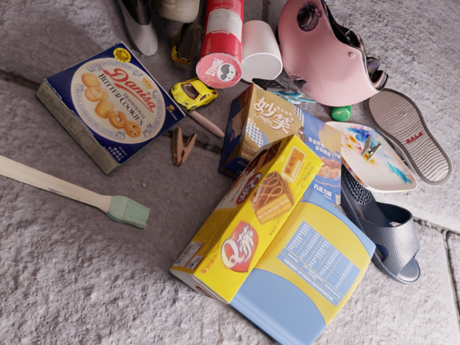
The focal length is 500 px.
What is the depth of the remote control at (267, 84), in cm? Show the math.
Edges: (252, 80), (286, 90)
True size parallel to the image plane ≈ 6.2 cm
Size in the image = √((286 − 252)² + (90 − 80)²) = 35 px
Distance from the camera = focal length × true size / size in the image = 500 × 6.2 / 35 = 88.6 cm
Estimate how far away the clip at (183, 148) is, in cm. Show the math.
Edges: (193, 133), (179, 166)
True size parallel to the image plane ≈ 5.4 cm
Size in the image = √((193 − 179)² + (166 − 133)²) = 36 px
Distance from the camera = focal length × true size / size in the image = 500 × 5.4 / 36 = 75.0 cm
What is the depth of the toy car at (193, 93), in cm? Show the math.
Edges: (179, 105), (216, 89)
True size parallel to the image plane ≈ 6.3 cm
Size in the image = √((216 − 179)² + (105 − 89)²) = 40 px
Distance from the camera = focal length × true size / size in the image = 500 × 6.3 / 40 = 78.8 cm
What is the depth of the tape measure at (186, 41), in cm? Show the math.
Edges: (193, 22), (181, 64)
True size parallel to the image plane ≈ 7.1 cm
Size in the image = √((193 − 181)² + (64 − 22)²) = 44 px
Distance from the camera = focal length × true size / size in the image = 500 × 7.1 / 44 = 80.7 cm
